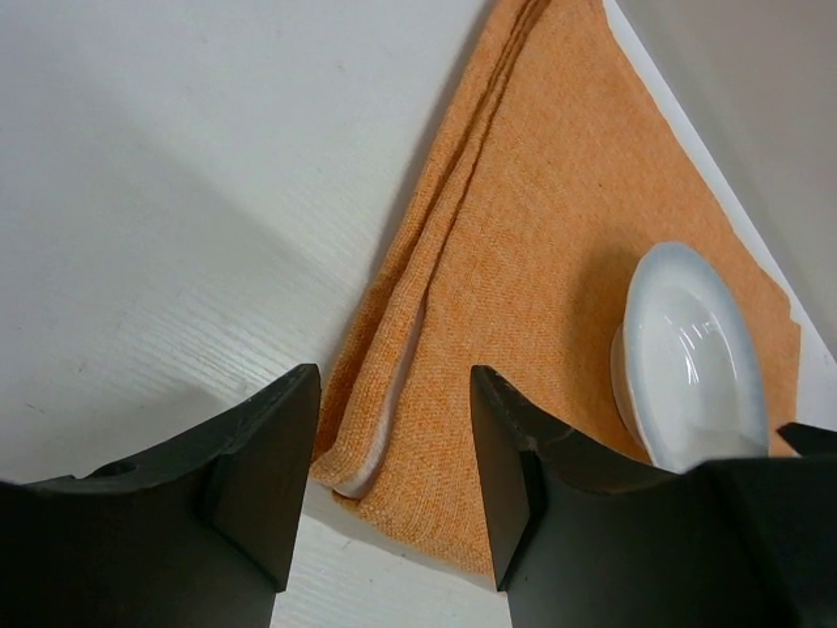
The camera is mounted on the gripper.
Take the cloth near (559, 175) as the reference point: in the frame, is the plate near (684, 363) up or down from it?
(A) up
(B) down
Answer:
B
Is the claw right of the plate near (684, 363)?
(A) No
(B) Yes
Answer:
A
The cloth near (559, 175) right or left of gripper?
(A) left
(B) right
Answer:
B
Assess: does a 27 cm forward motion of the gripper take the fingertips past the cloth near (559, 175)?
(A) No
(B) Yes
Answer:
B
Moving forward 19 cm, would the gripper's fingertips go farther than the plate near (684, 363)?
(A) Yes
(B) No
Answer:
A
